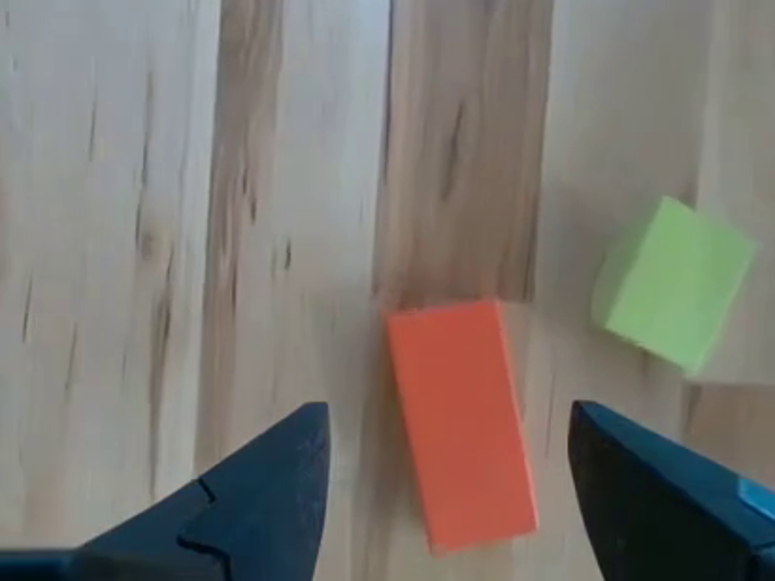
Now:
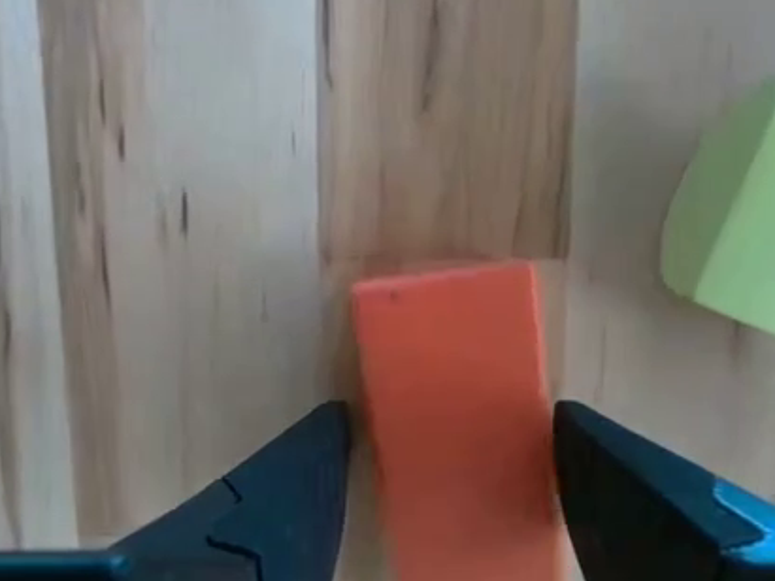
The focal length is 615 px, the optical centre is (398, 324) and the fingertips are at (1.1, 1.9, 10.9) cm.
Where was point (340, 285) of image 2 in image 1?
[382, 311]
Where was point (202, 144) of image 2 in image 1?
[303, 214]
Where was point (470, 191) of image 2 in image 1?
[471, 254]
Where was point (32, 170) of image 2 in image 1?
[197, 223]
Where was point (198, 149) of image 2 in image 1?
[301, 217]
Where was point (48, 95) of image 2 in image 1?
[212, 176]
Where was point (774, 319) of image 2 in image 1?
[656, 344]
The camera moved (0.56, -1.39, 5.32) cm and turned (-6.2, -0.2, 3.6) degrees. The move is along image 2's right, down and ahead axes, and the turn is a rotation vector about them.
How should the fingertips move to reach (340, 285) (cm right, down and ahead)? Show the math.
In image 1: (382, 311)
Lens distortion: small
With the camera's turn undone = (382, 311) rotated by (6.2, 0.2, -3.6) degrees = (381, 245)
Shift in x = 381 - 340 = 41 px
Pixels from centre = 381 - 398 = -17 px
Depth = (focal length · move right - pixels from centre · move ahead) / shift = (615 · 0.56 - (-17) · 5.32) / 41 = (344.4 - (-90.44)) / 41 = 434.84 / 41 = 10.6 cm
Right of the camera = (x - centre x) · depth / focal length = (340 - 398) · 10.6 / 615 = -1.0 cm
Down from the camera = (y - centre y) · depth / focal length = (285 - 324) · 10.6 / 615 = -0.7 cm
From the fingertips = (right, down, depth) - fingertips = (-1.0, -0.7, 10.6) - (1.1, 1.9, 10.9) = (-2.1, -2.6, -0.3) cm
Is that point where the fingertips would close? no
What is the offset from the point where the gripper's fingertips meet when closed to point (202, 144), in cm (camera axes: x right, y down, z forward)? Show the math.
In image 1: (303, 214)
Lens distortion: small
With the camera's turn undone = (303, 214) rotated by (6.2, 0.2, -3.6) degrees = (294, 150)
Shift in x = 294 - 202 = 92 px
Pixels from centre = 294 - 398 = -104 px
Depth = (focal length · move right - pixels from centre · move ahead) / shift = (615 · 0.56 - (-104) · 5.32) / 92 = (344.4 - (-553.28)) / 92 = 897.68 / 92 = 9.8 cm
Right of the camera = (x - centre x) · depth / focal length = (202 - 398) · 9.8 / 615 = -3.1 cm
Down from the camera = (y - centre y) · depth / focal length = (144 - 324) · 9.8 / 615 = -2.9 cm
From the fingertips = (right, down, depth) - fingertips = (-3.1, -2.9, 9.8) - (1.1, 1.9, 10.9) = (-4.2, -4.8, -1.1) cm
Is that point where the fingertips would close? no
